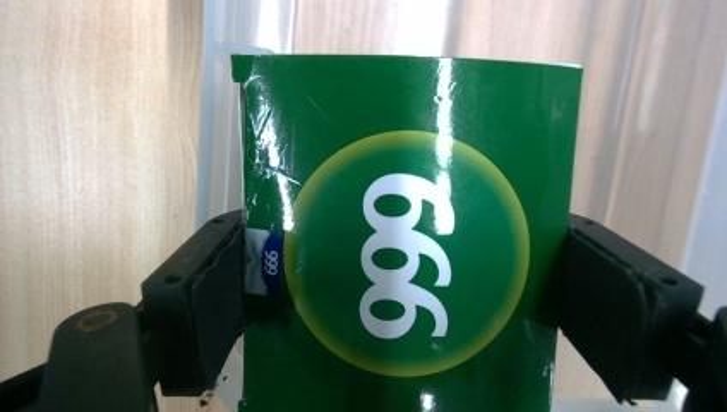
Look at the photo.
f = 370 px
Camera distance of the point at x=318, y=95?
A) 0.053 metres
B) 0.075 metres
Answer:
B)
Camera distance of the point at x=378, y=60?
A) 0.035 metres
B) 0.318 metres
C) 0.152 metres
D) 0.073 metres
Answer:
D)
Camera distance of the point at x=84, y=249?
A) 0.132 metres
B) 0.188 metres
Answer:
B)
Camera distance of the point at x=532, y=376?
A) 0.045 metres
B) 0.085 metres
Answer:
B)
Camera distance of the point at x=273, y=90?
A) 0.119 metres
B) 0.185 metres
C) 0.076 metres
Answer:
C)
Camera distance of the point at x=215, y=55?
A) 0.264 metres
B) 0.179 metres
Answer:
B)
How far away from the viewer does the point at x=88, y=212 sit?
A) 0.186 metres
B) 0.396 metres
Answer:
A)
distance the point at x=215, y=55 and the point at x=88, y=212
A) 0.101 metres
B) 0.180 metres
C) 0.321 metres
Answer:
A)
